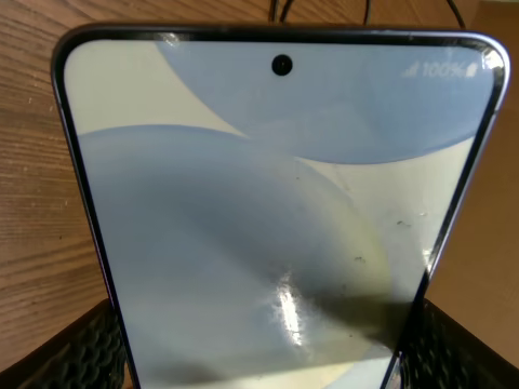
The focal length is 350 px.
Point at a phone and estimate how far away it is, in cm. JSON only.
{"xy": [275, 142], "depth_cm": 6.5}
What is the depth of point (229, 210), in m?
0.07
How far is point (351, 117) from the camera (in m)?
0.06
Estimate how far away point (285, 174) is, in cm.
6.8
